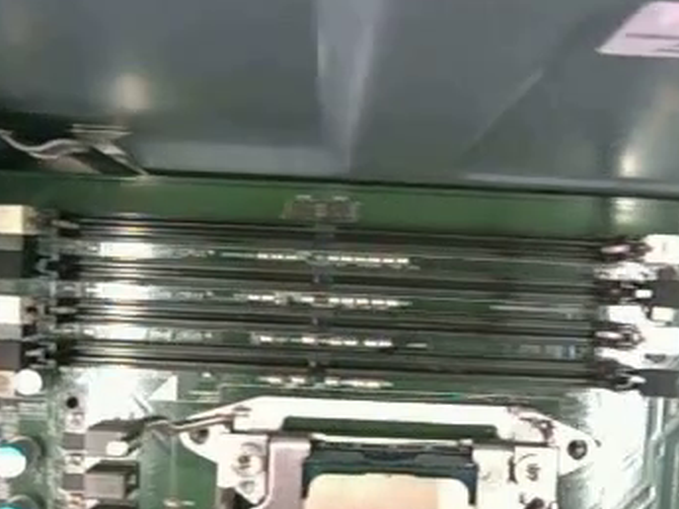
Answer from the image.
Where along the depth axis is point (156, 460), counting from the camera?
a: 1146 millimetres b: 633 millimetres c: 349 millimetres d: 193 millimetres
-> d
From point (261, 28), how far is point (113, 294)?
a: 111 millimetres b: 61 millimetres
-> a
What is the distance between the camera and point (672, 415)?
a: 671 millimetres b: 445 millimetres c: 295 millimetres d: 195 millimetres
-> d
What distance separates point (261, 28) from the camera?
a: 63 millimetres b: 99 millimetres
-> b
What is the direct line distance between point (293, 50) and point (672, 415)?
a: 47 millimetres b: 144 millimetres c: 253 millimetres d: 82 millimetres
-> b
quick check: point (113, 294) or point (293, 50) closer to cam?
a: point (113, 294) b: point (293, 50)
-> b
